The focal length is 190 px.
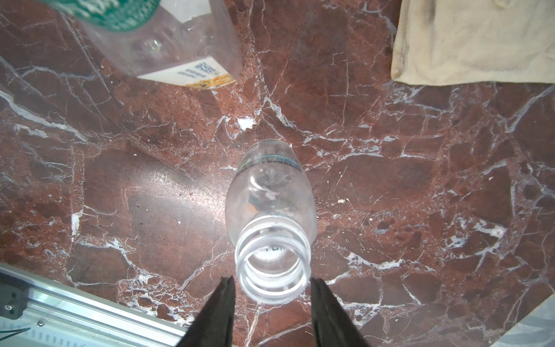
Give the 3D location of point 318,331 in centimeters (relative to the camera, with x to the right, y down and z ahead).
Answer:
(2.0, 6.3, 8.4)

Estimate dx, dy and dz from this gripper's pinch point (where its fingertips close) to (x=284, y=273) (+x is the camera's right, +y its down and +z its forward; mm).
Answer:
(6, -3, 6)

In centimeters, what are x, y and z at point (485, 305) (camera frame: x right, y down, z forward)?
(36.2, 20.4, 32.8)

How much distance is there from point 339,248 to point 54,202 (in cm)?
39.5

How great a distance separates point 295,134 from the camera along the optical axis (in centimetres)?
23.6

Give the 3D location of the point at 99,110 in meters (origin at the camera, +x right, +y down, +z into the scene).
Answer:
(-0.197, -0.069, 0.224)

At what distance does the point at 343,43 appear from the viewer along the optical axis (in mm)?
207

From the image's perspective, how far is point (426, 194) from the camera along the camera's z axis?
263 millimetres

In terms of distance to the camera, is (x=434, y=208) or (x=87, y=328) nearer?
(x=434, y=208)

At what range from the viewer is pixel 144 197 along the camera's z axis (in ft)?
0.849

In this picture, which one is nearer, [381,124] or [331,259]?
[381,124]

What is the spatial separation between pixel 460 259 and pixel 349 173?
0.750 feet

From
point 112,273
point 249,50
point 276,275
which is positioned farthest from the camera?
point 112,273

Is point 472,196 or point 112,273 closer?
point 472,196

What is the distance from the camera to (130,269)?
295 mm

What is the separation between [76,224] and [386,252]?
445 millimetres

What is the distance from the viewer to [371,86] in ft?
0.722

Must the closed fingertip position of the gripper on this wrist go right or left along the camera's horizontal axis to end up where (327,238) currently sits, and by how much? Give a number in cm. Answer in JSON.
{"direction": "right", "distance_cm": 8.1}

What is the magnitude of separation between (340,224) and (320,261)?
2.54 inches

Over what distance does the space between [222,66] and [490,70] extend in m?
0.285

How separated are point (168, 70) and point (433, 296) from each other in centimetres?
45.4

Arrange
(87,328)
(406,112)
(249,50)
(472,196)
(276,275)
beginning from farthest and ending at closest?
1. (87,328)
2. (472,196)
3. (406,112)
4. (249,50)
5. (276,275)

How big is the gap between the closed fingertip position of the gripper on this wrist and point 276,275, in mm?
7

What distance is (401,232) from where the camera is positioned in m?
0.281

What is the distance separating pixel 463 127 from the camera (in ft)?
0.774

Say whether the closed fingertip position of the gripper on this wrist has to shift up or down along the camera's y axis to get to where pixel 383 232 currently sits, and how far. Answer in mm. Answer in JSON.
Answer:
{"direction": "down", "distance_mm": 26}

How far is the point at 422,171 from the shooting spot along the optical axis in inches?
9.94
